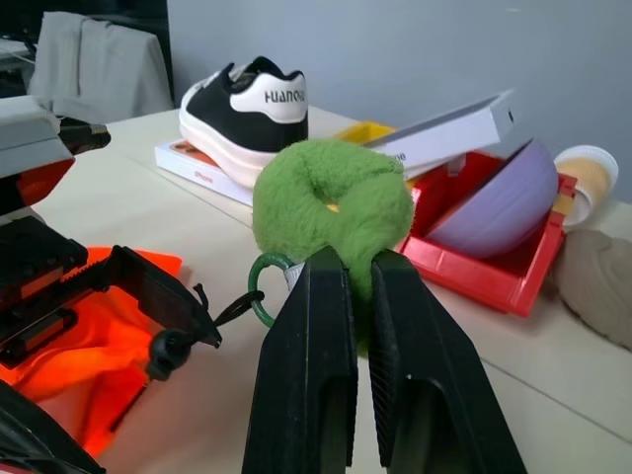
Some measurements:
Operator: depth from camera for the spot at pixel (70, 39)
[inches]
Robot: 46.3 inches
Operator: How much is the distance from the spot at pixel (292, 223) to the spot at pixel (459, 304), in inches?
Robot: 10.1 inches
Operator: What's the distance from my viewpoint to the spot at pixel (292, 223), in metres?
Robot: 0.103 metres
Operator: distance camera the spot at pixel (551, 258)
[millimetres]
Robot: 295 millimetres
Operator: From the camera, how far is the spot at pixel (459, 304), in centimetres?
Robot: 31.8 centimetres
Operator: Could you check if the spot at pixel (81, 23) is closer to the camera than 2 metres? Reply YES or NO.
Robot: YES
